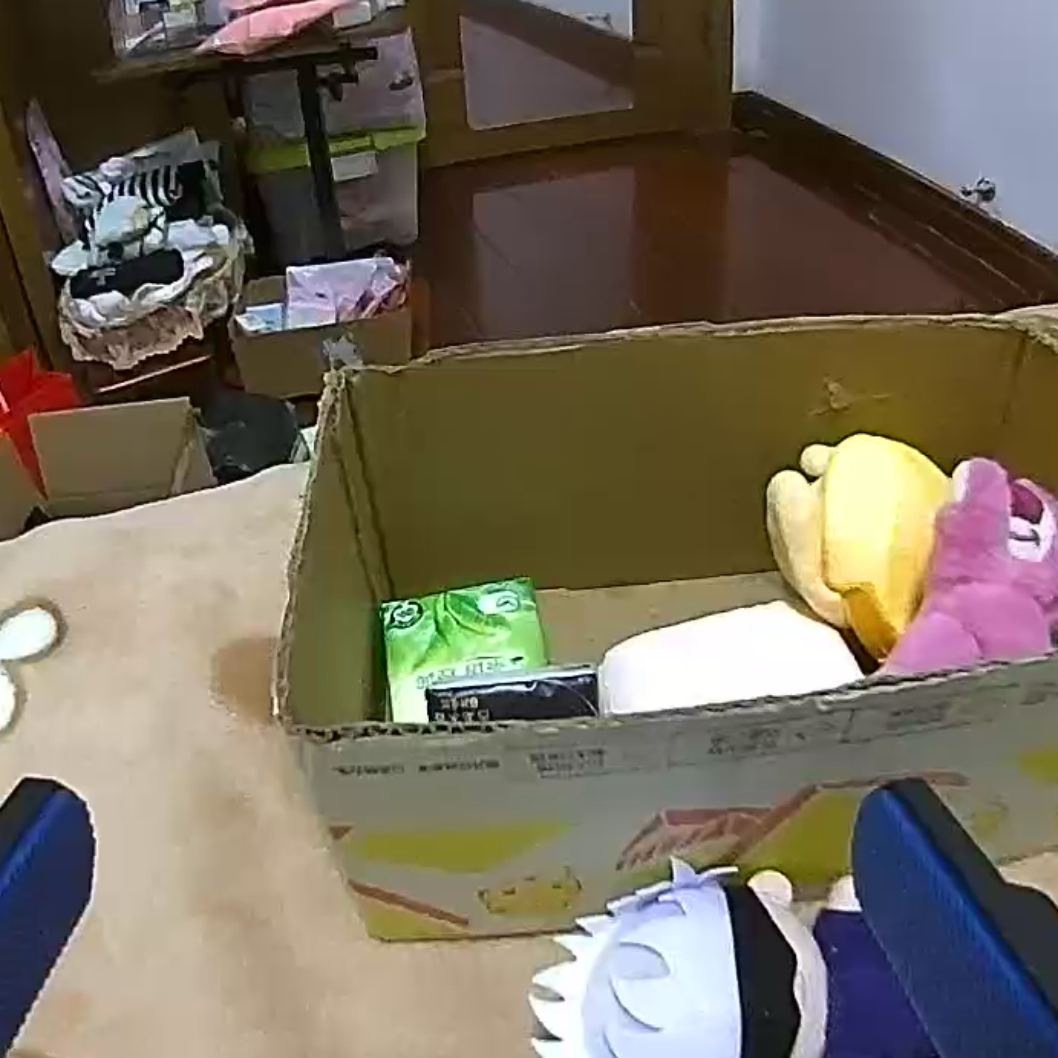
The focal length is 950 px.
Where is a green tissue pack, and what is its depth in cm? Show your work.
Pixel: (483, 630)
Opposite edges: (385, 665), (542, 637)
Span in the image = sqrt((542 - 385)**2 + (665 - 637)**2) = 159 px
Physical span ~ 5.1 cm
Distance = focal length * physical span / span in the image = 950 * 5.1 / 159 = 30.5 cm
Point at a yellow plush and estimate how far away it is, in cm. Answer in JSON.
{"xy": [856, 519], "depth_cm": 26.9}
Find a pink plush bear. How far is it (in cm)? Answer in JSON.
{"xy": [1018, 561], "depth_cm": 24.0}
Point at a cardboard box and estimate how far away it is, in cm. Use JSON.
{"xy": [602, 470], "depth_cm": 32.3}
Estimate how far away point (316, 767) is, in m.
0.20
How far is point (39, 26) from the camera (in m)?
1.16
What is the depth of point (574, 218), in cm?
176.1
